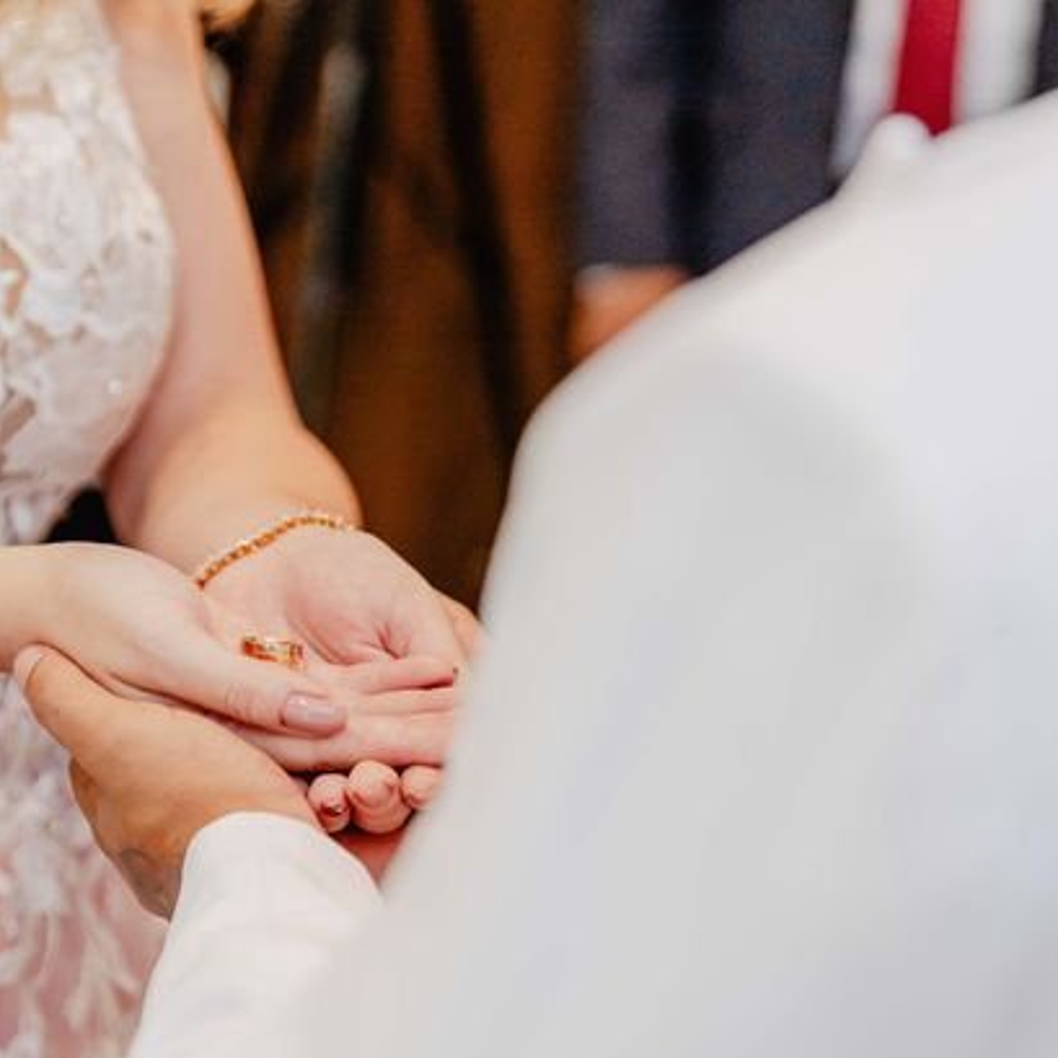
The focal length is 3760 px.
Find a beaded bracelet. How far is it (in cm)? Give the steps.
Position in the image: (267, 541)
Edge pixels: (192, 575), (337, 513)
Size in the image = sqrt((337 - 192)**2 + (575 - 513)**2) = 158 px
Actual size ~ 5.7 cm
Depth = focal length * actual size / size in the image = 3760 * 5.7 / 158 = 135.6 cm
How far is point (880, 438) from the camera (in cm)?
78.7
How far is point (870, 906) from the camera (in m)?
0.802
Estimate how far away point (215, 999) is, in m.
0.947
